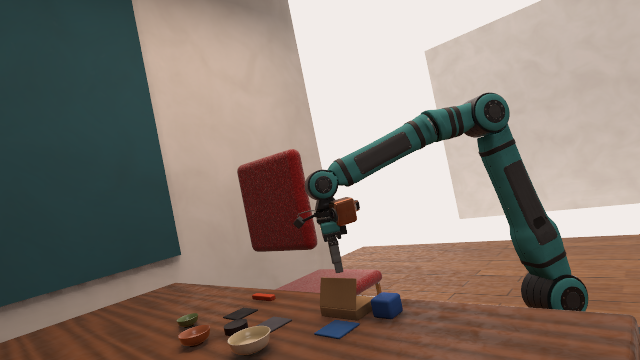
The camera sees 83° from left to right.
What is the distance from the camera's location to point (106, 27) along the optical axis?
230.4 cm

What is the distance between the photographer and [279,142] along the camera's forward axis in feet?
10.742

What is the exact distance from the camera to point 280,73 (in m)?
3.424

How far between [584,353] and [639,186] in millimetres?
5952

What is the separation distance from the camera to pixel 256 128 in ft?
10.195

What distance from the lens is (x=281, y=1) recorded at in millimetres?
3595

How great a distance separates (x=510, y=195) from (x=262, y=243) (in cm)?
142.8

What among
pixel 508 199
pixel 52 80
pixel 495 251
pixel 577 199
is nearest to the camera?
pixel 508 199

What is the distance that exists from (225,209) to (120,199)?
75.3 centimetres

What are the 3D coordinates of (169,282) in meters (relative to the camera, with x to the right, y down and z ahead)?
(-0.986, 0.671, 2.373)

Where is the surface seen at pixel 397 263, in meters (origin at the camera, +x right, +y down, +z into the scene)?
(0.950, 1.023, 4.440)

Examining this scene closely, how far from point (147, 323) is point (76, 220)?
1066 mm

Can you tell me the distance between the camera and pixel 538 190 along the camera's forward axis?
584.2cm

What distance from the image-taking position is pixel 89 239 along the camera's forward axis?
205.2 centimetres

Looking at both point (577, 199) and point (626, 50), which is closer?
point (626, 50)

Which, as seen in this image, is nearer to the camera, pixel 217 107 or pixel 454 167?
pixel 217 107

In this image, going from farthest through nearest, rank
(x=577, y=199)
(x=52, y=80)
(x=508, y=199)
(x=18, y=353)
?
(x=577, y=199)
(x=52, y=80)
(x=18, y=353)
(x=508, y=199)

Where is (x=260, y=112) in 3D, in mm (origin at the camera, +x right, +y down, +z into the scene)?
(-520, -590, 3168)

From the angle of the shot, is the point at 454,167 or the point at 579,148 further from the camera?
the point at 454,167

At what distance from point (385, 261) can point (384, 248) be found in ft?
2.740

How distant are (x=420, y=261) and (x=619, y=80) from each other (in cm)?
384.1

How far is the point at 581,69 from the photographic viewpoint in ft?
17.347

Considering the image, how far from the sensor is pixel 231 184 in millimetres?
2836
